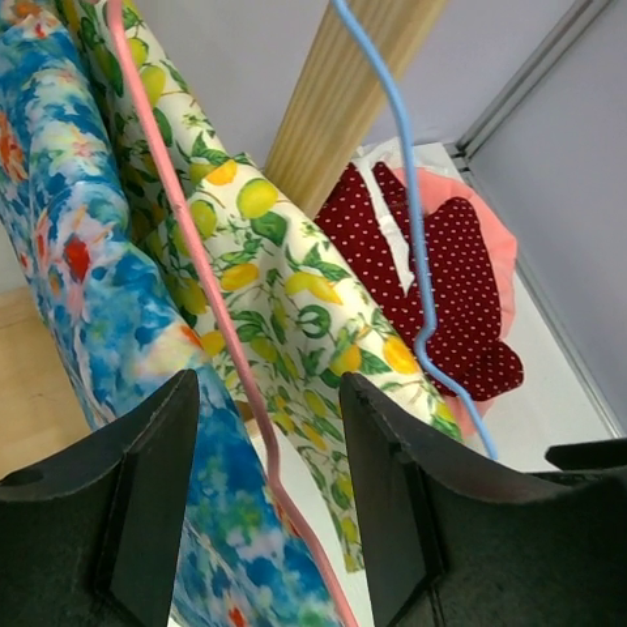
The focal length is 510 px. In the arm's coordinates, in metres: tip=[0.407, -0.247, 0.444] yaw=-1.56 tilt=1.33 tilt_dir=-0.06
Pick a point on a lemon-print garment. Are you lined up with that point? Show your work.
Lemon-print garment: pixel (311, 325)
Spot straight below the gripper: (232, 430)
Error right in the picture ≈ 0.043 m
Error up in the picture ≈ 0.063 m
Picture right, in the arm's axes = (cos(yaw), sin(yaw)) = (cos(-1.56), sin(-1.56)) = (0.011, -1.000)
Picture up, in the arm's axes = (-sin(yaw), cos(yaw)) = (1.000, 0.011)
Move = error right × picture right + error up × picture up = 0.043 × (0.011, -1.000) + 0.063 × (1.000, 0.011) = (0.063, -0.042) m
Target = tip + move = (0.407, -0.247) + (0.063, -0.042) = (0.470, -0.289) m
Length of the move = √(0.063² + (-0.042)²) = 0.076 m
Lined up (within 0.02 m)? 0.076 ≥ 0.02, so no
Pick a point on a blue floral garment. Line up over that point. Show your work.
Blue floral garment: pixel (7, 85)
Spot straight below the gripper: (232, 430)
Error right in the picture ≈ -0.123 m
Error up in the picture ≈ 0.169 m
Picture right, in the arm's axes = (cos(yaw), sin(yaw)) = (cos(-1.56), sin(-1.56)) = (0.011, -1.000)
Picture up, in the arm's axes = (-sin(yaw), cos(yaw)) = (1.000, 0.011)
Move = error right × picture right + error up × picture up = -0.123 × (0.011, -1.000) + 0.169 × (1.000, 0.011) = (0.168, 0.125) m
Target = tip + move = (0.407, -0.247) + (0.168, 0.125) = (0.575, -0.122) m
Length of the move = √(0.168² + 0.125²) = 0.209 m
Lined up already (within 0.02 m)? 0.209 ≥ 0.02, so no
